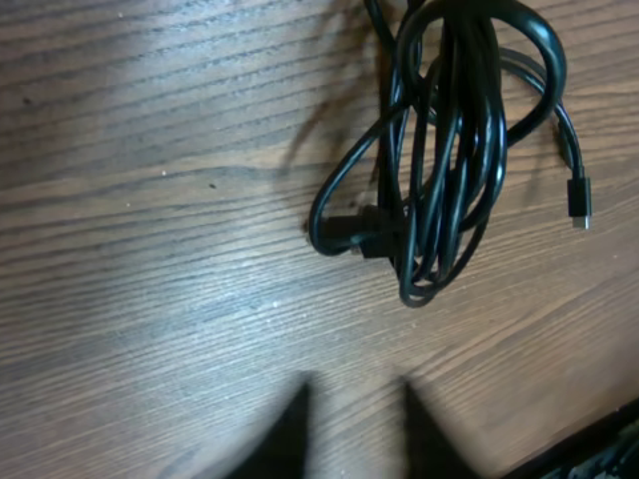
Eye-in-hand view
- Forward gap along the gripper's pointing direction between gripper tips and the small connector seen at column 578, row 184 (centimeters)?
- 17.4 centimeters more.
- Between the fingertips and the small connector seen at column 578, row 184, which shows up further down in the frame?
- In the frame, the fingertips appear further down.
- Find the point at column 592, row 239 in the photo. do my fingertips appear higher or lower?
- In the photo, the fingertips appear lower than the point at column 592, row 239.
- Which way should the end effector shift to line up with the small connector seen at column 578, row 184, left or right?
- right
